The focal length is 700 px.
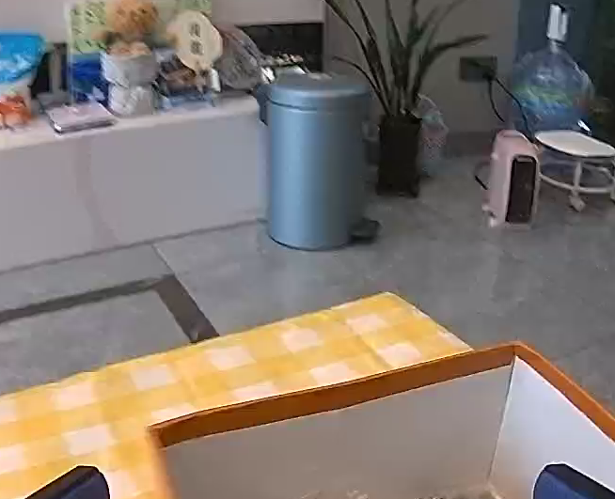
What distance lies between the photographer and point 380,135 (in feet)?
6.416

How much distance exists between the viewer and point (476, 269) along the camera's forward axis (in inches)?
62.46

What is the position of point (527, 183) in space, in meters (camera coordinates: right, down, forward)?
(0.558, -0.174, 1.736)

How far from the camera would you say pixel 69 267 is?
1566mm

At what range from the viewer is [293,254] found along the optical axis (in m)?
1.642

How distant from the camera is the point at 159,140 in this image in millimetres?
1601

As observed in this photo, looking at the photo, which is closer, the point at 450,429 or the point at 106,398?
the point at 450,429

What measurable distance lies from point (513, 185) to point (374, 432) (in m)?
1.485

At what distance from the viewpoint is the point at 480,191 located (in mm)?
2044

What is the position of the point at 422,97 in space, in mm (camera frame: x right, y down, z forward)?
(365, -490, 2198)

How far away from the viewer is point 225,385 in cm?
51.9

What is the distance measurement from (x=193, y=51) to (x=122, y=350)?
0.821 metres

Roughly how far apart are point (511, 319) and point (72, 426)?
1.088 m

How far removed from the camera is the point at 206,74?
1.728 meters

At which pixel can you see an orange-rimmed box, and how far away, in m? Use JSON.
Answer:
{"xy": [582, 404], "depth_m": 0.332}

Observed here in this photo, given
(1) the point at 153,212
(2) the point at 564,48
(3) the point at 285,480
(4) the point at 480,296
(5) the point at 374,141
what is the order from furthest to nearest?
1. (2) the point at 564,48
2. (5) the point at 374,141
3. (1) the point at 153,212
4. (4) the point at 480,296
5. (3) the point at 285,480

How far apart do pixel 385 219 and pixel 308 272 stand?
1.229 feet

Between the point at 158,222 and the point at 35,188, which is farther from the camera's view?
the point at 158,222
